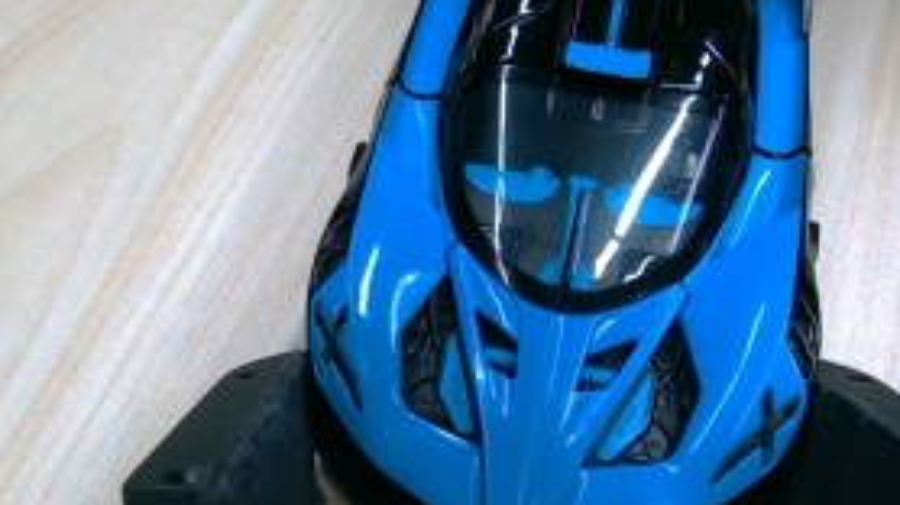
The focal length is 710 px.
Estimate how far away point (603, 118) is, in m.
0.09
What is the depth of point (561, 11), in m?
0.09
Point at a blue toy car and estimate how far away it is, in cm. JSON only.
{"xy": [561, 292], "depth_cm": 8.2}
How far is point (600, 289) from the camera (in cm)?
8.2
